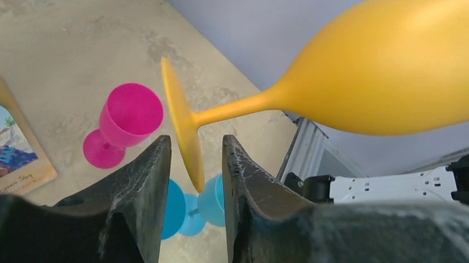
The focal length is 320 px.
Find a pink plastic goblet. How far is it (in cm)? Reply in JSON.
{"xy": [132, 114], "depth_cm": 50.7}
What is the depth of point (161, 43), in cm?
75.3
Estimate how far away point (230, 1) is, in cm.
78.8
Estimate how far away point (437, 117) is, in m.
0.15
